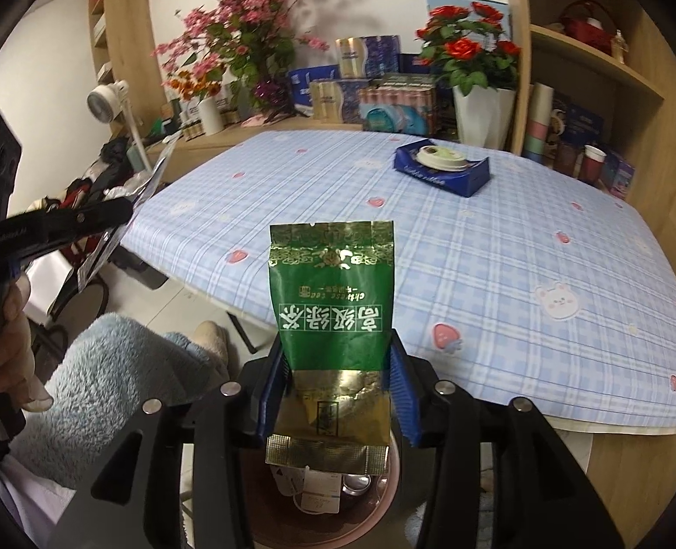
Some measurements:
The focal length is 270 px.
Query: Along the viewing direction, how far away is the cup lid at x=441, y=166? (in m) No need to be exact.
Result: 0.39 meters
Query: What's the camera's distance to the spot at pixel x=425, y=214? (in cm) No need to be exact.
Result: 35 centimeters
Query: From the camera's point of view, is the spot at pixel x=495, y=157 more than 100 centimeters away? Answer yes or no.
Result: No
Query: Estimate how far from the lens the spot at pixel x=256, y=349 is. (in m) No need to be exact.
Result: 0.79 meters
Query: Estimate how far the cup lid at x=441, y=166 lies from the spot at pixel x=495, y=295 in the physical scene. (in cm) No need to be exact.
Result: 24 centimeters
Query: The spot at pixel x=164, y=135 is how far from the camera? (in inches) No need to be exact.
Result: 53 inches
